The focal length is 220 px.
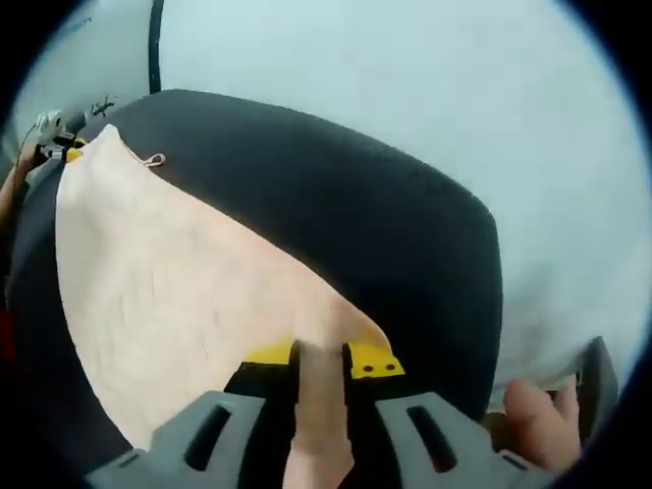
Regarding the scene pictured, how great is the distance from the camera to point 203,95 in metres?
0.445

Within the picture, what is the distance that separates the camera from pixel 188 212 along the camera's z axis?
0.526 ft

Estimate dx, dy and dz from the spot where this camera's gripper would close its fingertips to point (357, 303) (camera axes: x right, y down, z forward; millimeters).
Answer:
(11, -14, 16)

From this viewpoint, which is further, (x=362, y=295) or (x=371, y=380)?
(x=362, y=295)

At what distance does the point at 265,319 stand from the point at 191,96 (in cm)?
68.6

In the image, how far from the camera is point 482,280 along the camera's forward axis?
0.592 ft

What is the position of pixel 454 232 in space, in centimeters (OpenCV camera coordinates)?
(15.1, -1.3, 21.8)

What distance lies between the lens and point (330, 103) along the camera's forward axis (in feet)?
1.152

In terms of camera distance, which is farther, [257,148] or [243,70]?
[243,70]

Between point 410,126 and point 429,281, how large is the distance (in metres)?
0.274

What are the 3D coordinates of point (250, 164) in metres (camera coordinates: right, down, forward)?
(-0.086, -0.091, 0.225)

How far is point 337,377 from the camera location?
0.101 m

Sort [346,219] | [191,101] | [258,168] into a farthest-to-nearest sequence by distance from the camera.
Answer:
[191,101]
[258,168]
[346,219]

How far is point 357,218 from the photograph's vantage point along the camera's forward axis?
198 mm

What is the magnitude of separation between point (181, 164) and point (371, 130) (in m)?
0.314

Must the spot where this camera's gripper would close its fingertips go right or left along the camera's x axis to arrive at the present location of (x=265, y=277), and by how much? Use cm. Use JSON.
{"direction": "left", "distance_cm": 5.1}

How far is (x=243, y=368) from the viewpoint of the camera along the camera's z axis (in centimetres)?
7.7

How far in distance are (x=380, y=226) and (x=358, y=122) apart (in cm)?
25.9

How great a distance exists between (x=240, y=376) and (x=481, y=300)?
209 millimetres

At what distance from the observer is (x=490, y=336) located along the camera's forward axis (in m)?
0.139

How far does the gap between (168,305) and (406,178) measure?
300mm

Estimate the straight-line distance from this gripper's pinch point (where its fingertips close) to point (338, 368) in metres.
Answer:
0.027

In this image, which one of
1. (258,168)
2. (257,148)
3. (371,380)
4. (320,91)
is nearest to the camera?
(371,380)

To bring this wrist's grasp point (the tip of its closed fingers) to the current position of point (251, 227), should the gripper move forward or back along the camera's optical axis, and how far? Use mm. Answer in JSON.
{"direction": "forward", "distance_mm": 41}

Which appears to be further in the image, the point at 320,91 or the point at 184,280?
the point at 320,91

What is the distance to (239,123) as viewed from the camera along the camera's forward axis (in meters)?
0.304

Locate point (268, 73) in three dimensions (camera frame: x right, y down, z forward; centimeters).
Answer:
(-12.6, -38.1, 36.1)
